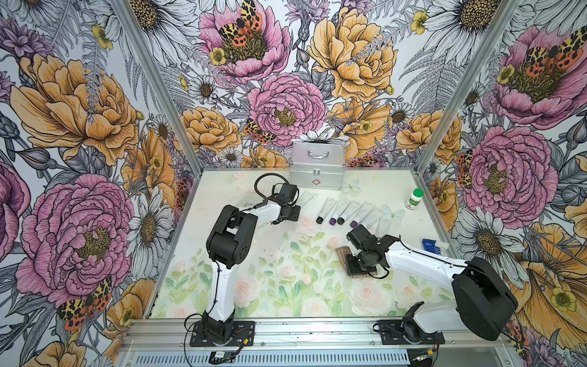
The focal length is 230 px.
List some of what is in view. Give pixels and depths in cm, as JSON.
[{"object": "white bottle green cap", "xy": [412, 202], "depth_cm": 103.4}]
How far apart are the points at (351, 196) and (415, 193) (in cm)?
28.2
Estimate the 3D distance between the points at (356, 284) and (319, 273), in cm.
14.0
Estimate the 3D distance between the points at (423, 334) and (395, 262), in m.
0.23
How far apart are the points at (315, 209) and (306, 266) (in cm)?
27.2
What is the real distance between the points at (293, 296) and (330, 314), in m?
0.14
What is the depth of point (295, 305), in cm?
81.3
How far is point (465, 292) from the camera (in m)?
0.43
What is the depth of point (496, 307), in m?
0.44
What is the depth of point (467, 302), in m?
0.43
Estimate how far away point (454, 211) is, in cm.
100.8
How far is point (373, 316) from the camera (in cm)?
79.3
